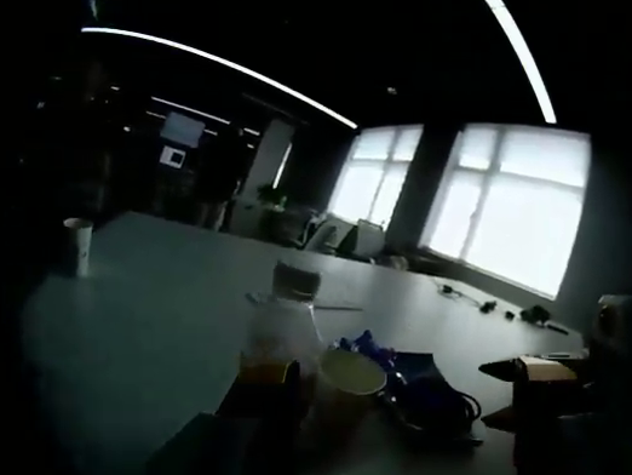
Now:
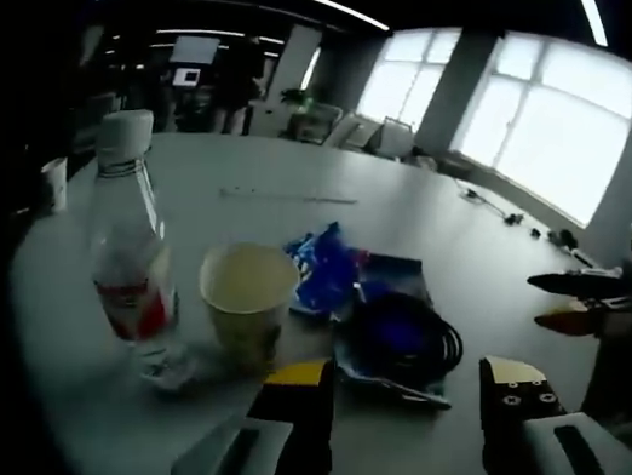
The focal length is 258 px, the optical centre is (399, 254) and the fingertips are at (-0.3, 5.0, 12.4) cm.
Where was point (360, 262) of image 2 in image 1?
[391, 358]
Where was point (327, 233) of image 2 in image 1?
[362, 338]
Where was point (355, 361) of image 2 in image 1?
[415, 422]
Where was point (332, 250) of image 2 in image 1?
[370, 350]
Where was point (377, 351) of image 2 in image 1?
[426, 415]
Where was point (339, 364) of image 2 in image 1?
[407, 424]
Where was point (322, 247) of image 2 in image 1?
[363, 349]
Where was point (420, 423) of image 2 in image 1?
[461, 459]
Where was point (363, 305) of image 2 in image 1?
[406, 387]
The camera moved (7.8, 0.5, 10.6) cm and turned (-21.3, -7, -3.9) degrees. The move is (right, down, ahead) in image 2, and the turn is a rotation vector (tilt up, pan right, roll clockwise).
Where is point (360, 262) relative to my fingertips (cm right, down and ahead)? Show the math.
Match in image 1: (391, 358)
Lens distortion: small
Without the rotation = (391, 358) rotated by (21.3, 7, 3.9) degrees = (419, 257)
Shift in x = 419 − 360 = 59 px
Pixels from centre = 419 − 399 = 20 px
Depth = (focal length × move right − pixels from centre × move ahead) / shift = (258 × 7.8 − 20 × 10.6) / 59 = (2012.4 − 212) / 59 = 1800.4 / 59 = 30.5 cm
Right of the camera = (x − centre x) × depth / focal length = (360 − 399) × 30.5 / 258 = -4.6 cm
Down from the camera = (y − centre y) × depth / focal length = (262 − 254) × 30.5 / 258 = 0.9 cm
From the fingertips = (right, down, depth) − fingertips = (-4.6, 0.9, 30.5) − (-0.3, 5.0, 12.4) = (-4.3, -4.1, 18.1) cm
Between the fingers? no
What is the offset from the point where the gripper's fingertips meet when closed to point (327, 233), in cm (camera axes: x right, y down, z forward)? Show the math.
Match in image 1: (362, 338)
Lens distortion: small
Without the rotation = (362, 338) rotated by (21.3, 7, 3.9) degrees = (393, 237)
Shift in x = 393 − 327 = 66 px
Pixels from centre = 393 − 399 = -6 px
Depth = (focal length × move right − pixels from centre × move ahead) / shift = (258 × 7.8 − (-6) × 10.6) / 66 = (2012.4 − (-63.6)) / 66 = 2076 / 66 = 31.5 cm
Right of the camera ≈ -9.1 cm
Down from the camera ≈ -2.7 cm
From the fingertips = (right, down, depth) − fingertips = (-9.1, -2.7, 31.5) − (-0.3, 5.0, 12.4) = (-8.8, -7.7, 19.1) cm
Between the fingers? no
